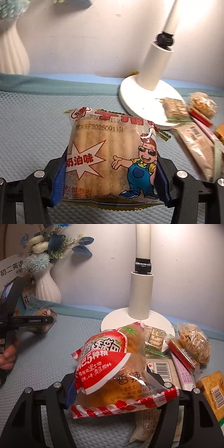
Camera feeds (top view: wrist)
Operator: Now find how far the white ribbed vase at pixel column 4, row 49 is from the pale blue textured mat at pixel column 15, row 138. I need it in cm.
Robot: Around 15 centimetres
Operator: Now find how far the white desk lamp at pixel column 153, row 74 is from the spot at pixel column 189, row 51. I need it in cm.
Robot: Around 19 centimetres
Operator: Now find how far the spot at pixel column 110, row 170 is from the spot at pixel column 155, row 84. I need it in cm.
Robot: Around 27 centimetres
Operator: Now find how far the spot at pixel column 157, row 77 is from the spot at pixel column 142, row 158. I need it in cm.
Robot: Around 25 centimetres
